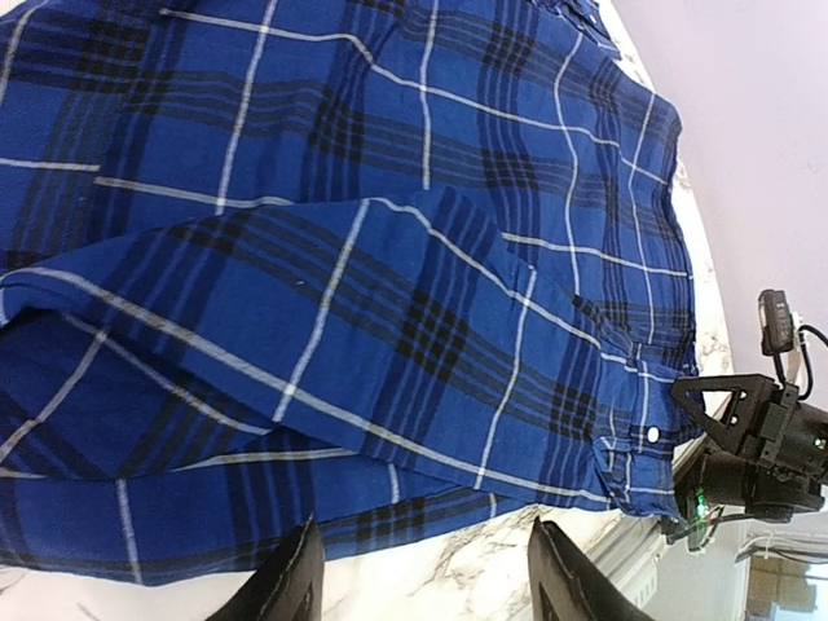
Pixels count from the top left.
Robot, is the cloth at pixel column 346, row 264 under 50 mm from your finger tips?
No.
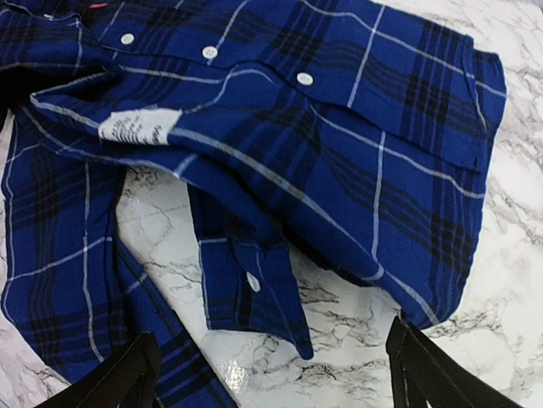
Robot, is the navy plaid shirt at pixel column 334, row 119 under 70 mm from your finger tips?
No.
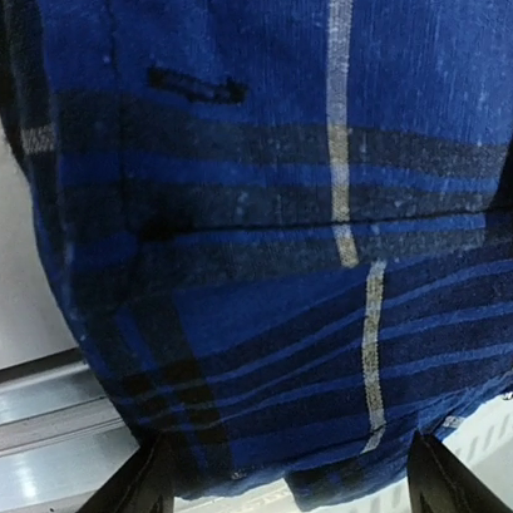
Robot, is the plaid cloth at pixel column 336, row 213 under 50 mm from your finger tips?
No.
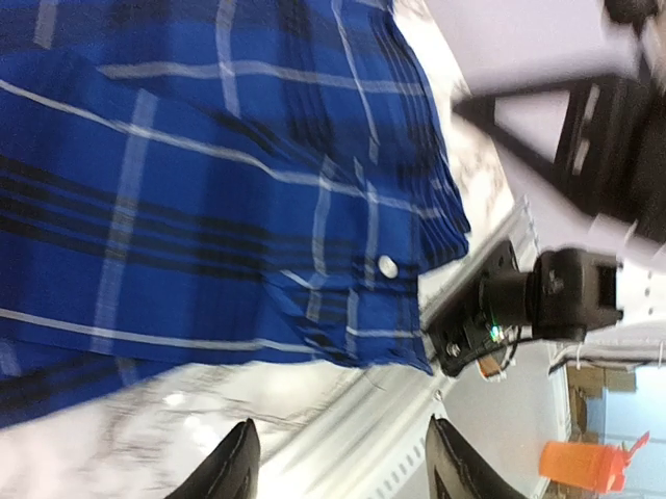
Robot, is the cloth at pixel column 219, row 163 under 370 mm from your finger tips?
Yes.
